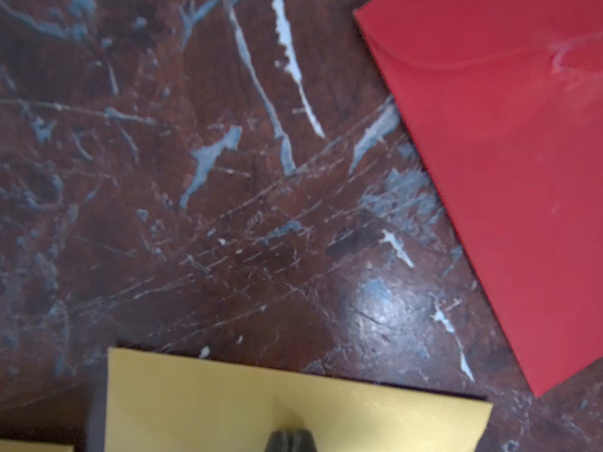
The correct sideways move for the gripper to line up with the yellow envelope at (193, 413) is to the left.
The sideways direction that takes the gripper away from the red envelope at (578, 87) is left.
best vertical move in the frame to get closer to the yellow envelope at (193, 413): up
